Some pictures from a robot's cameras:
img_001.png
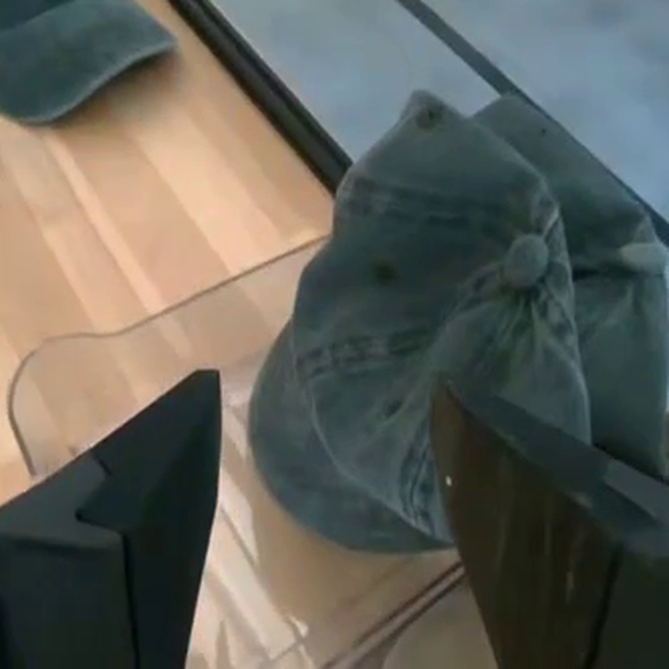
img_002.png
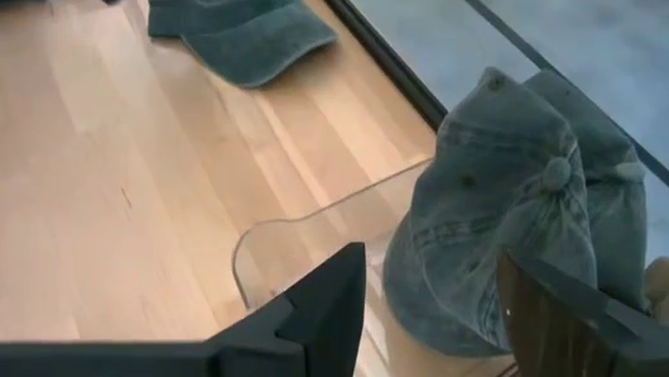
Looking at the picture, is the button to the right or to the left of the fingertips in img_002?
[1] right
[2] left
1
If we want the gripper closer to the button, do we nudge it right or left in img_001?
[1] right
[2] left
1
